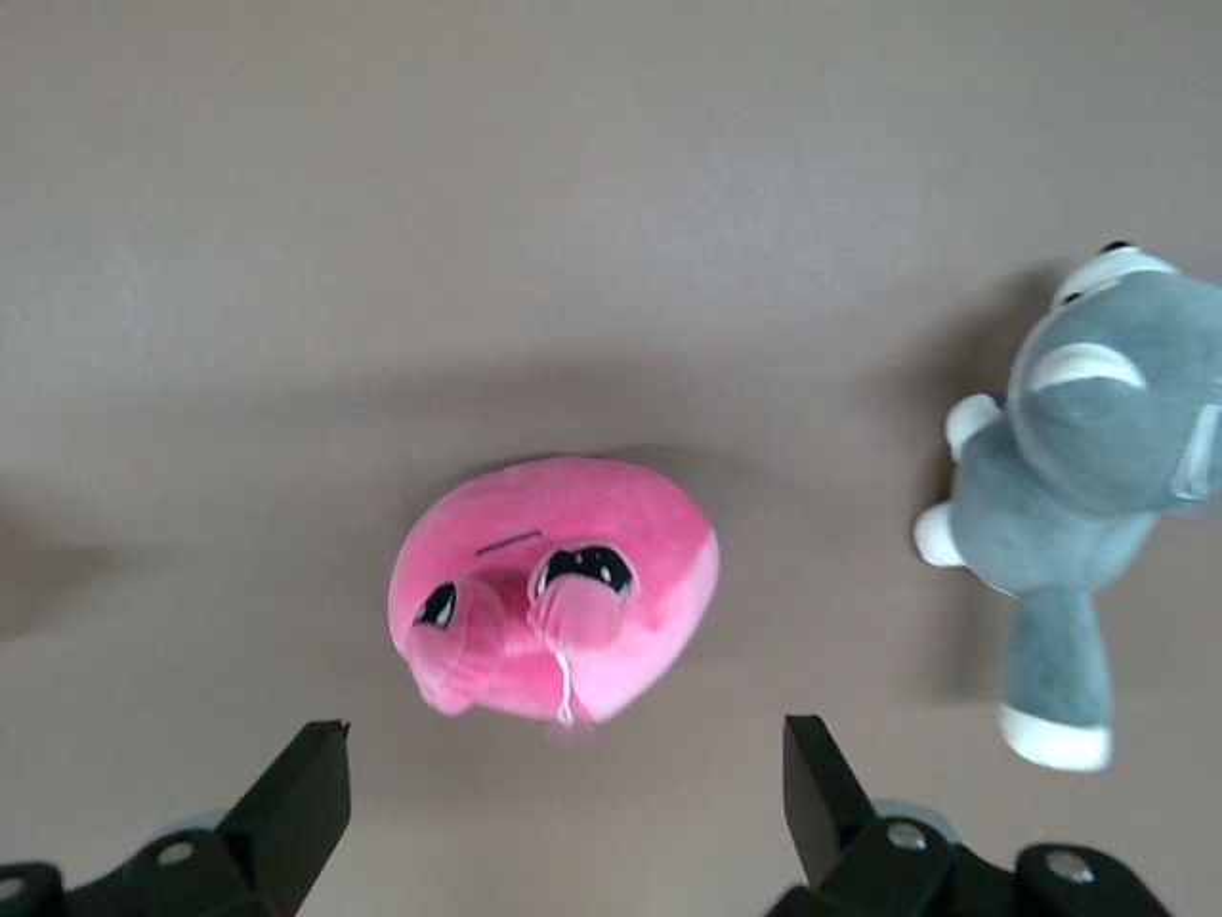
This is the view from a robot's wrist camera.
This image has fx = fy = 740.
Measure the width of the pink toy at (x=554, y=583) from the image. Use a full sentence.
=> From the image, the width of the pink toy at (x=554, y=583) is estimated at 173 mm.
